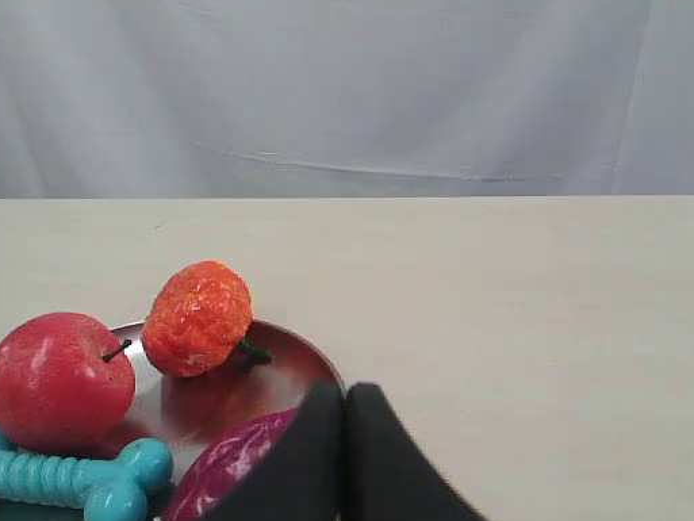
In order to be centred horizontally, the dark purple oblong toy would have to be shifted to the right.
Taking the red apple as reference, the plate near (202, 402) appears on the right side in the photo.
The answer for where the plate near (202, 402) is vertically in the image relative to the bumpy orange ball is down.
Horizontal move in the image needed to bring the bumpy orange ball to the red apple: left.
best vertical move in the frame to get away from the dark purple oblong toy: up
